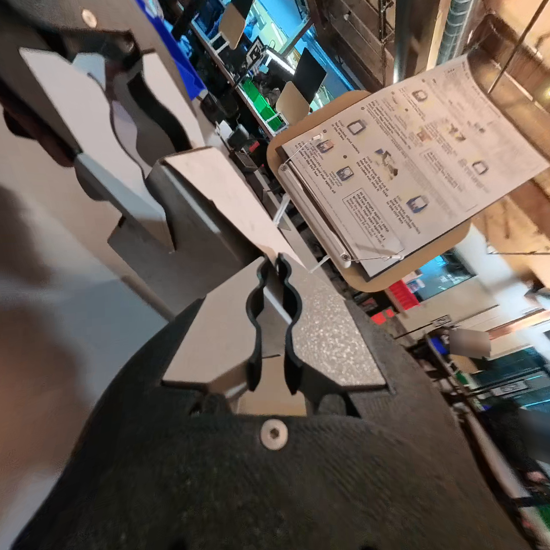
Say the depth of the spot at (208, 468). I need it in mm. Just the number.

45

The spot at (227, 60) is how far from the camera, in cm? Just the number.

225.2

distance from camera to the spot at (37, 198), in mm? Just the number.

196

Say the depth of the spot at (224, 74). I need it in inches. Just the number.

81.9

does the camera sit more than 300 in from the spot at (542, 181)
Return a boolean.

false

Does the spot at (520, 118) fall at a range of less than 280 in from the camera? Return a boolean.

true

